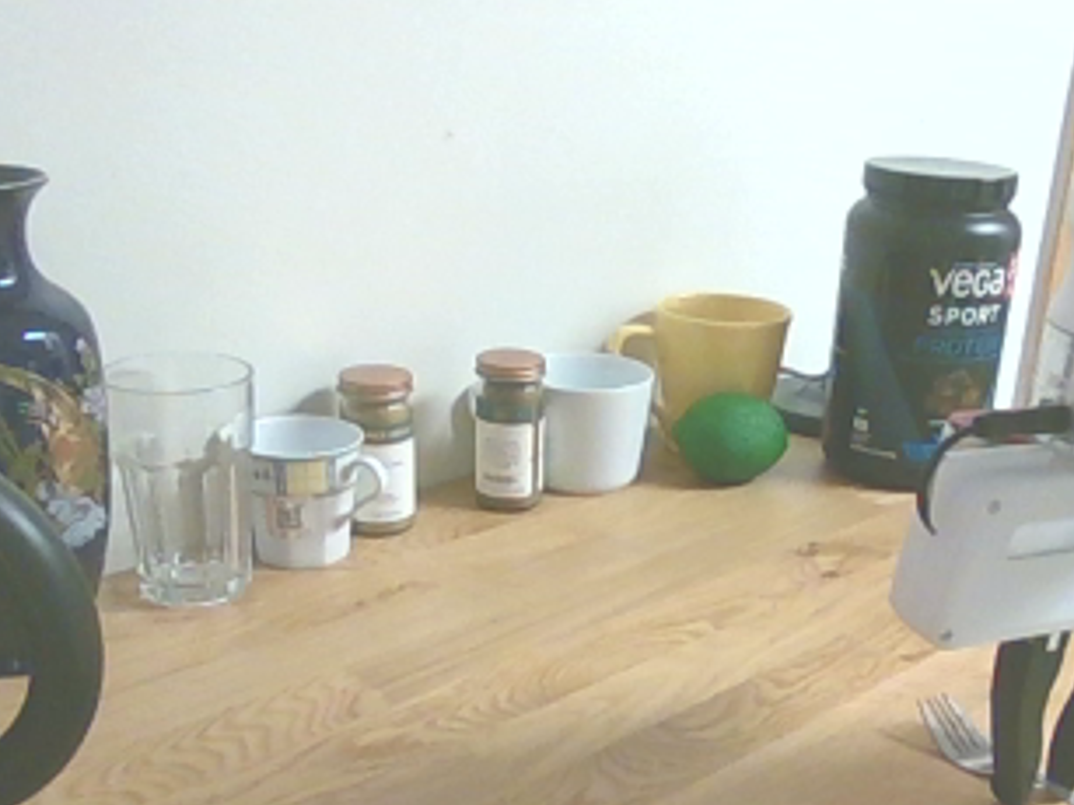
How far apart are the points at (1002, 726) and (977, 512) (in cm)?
13.0
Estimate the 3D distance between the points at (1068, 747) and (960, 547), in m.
0.171
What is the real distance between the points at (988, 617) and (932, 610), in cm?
2.7
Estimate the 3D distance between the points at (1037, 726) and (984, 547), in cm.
11.3
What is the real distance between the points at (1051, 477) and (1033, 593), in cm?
5.1
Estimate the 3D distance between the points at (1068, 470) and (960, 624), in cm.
7.5
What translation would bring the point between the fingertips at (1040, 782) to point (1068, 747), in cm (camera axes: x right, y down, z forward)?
1.6, -1.6, 0.8
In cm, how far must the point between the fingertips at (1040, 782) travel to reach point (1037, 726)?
4.8
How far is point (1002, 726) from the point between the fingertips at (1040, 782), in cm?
4.9
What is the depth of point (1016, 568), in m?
0.555
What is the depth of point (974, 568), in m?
0.545
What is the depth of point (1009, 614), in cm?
56.4
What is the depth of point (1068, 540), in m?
0.562
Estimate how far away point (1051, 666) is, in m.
0.600
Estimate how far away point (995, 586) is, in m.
0.554
